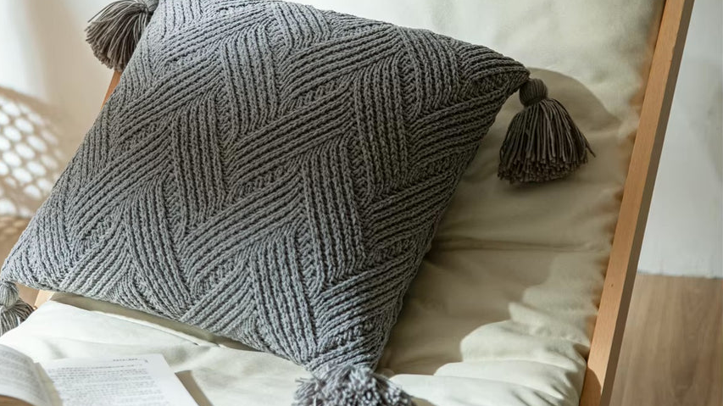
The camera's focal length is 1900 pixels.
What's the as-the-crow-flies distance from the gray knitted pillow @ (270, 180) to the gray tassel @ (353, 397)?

0.23 m.

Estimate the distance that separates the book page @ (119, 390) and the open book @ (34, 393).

0.09 m.

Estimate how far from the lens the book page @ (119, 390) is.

1.66 m.

